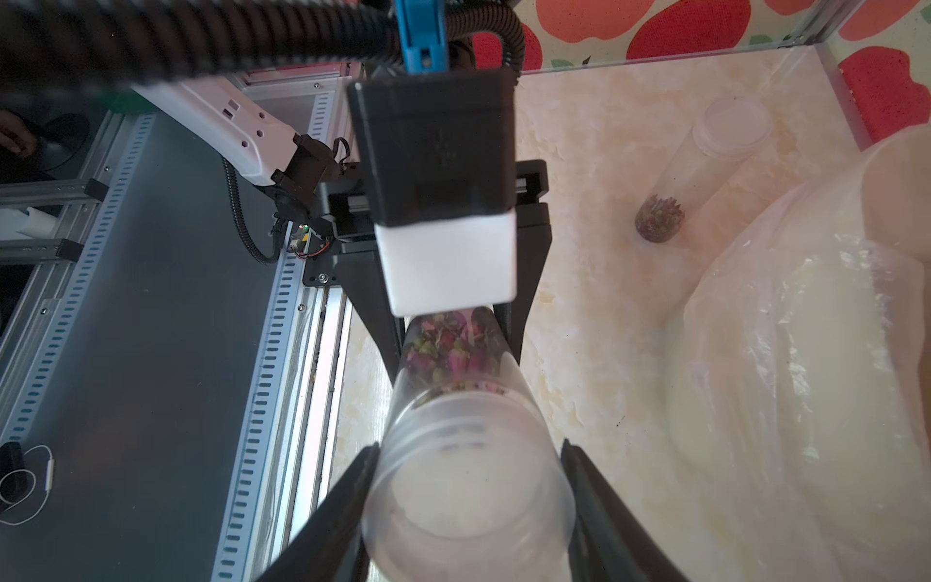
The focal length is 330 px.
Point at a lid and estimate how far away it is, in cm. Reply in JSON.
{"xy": [735, 124], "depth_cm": 28.1}
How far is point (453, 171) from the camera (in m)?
0.068
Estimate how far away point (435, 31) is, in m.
0.072
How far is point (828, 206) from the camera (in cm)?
16.9
